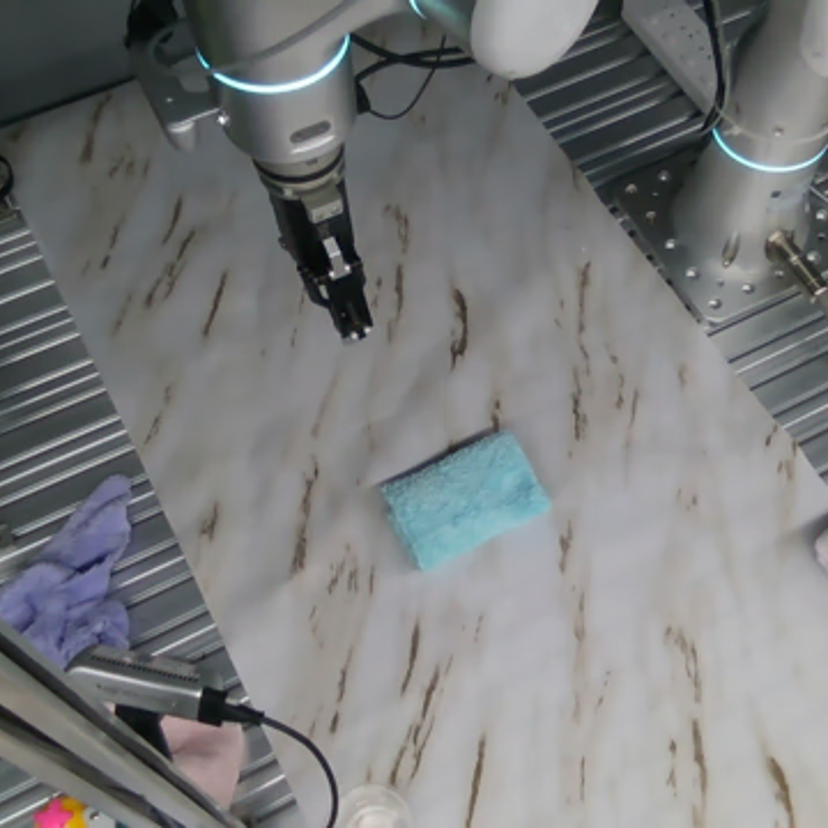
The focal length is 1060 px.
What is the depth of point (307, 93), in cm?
69.6
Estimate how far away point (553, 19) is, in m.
0.631
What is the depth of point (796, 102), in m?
0.999
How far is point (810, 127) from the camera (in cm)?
103.1
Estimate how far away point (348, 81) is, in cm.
72.5
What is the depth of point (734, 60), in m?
1.027
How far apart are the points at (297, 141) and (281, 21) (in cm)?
10.4
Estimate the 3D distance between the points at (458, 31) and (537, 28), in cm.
4.8
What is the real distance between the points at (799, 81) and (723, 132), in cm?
12.0
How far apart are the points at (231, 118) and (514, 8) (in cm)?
22.3
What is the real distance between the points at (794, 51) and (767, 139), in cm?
11.0
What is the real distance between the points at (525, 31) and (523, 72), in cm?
3.7
